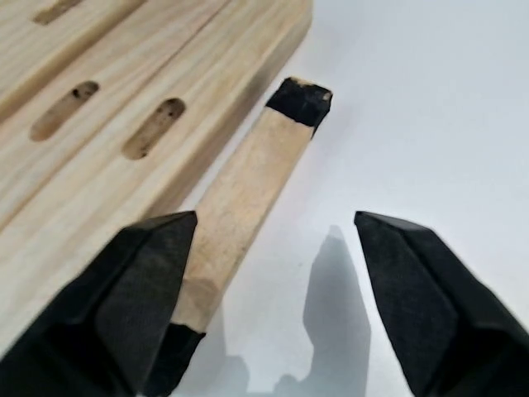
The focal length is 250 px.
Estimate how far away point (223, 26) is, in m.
0.129
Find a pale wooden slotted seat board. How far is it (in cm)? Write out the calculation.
Location: (102, 190)
Edges: (104, 125), (178, 201)
Size in pixels = √((178 - 104)² + (201 - 125)²) = 106 px
Real size ≈ 4.4 cm
Distance from the camera = focal length × real size / size in pixels = 250 × 4.4 / 106 = 10.4 cm
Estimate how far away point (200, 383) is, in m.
0.091
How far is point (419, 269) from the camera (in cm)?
6.0
